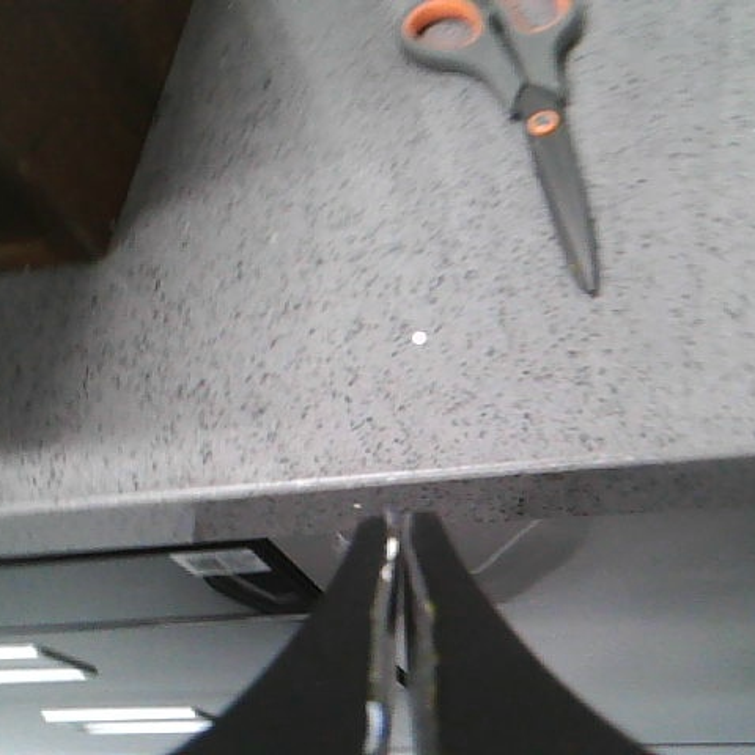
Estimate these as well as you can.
Is the scissors at (511,51) positioned less than 100 mm from the arm's fingertips?
A. No
B. Yes

A.

